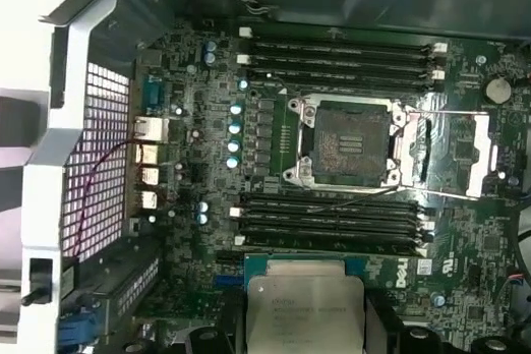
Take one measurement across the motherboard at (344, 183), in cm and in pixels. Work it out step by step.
True size ≈ 30.6 cm
Endpoints: (136, 177), (520, 189)
Apparent size = √((520 - 136)² + (189 - 177)²) = 384 px
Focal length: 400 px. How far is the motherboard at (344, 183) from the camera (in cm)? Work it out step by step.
Depth = focal length × true size / apparent size = 400 × 30.6 / 384 = 31.9 cm
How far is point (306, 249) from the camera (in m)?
0.309
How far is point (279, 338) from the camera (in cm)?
14.3
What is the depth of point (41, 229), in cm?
16.8
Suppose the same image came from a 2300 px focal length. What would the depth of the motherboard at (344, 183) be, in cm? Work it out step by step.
Depth = focal length × true size / apparent size = 2300 × 30.6 / 384 = 183.3 cm
